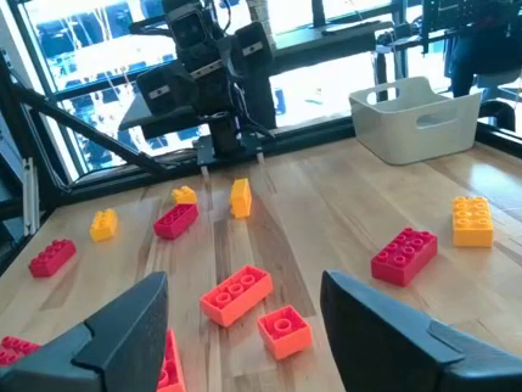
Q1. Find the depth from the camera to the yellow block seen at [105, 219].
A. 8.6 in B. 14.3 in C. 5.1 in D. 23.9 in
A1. D

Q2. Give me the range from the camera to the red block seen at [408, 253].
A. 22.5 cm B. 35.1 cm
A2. B

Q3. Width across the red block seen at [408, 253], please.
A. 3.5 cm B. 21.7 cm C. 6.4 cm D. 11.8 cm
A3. A

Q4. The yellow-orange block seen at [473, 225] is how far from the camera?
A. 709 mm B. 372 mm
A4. B

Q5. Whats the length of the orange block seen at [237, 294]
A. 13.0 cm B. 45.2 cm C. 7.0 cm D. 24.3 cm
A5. C

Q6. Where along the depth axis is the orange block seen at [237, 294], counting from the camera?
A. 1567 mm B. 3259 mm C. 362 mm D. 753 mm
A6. C

